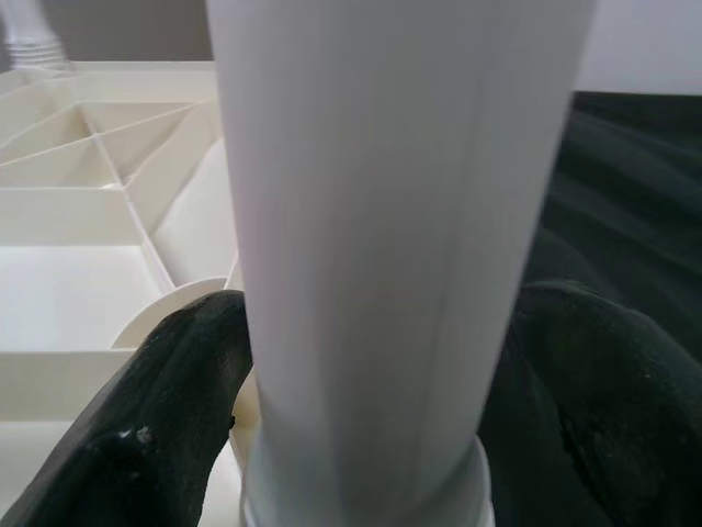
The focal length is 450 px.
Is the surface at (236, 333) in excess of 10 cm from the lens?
No
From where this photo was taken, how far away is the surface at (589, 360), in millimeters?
I'd say 71 mm.
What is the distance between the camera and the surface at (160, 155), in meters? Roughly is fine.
0.26 m.
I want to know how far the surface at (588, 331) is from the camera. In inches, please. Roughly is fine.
Somewhere near 3 in.
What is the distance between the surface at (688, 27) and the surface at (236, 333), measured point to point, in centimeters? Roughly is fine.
I'd say 46 cm.
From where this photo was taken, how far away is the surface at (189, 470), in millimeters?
62 mm from the camera.
